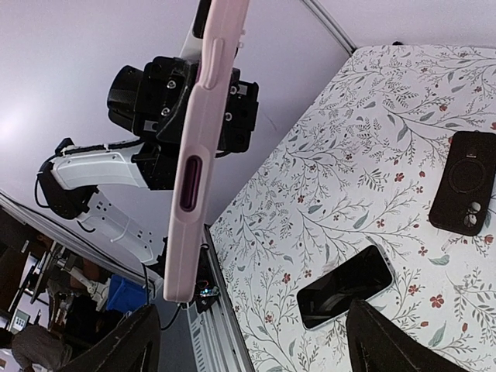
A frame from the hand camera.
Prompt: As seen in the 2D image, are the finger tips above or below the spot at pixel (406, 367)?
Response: above

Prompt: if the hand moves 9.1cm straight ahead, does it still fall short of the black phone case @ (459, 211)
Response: yes

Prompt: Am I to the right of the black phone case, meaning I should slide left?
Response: no

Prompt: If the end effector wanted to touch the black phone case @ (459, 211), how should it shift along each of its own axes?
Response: right 25.2cm, then down 4.7cm, then forward 14.8cm

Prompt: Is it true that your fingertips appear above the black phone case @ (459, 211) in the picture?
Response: no

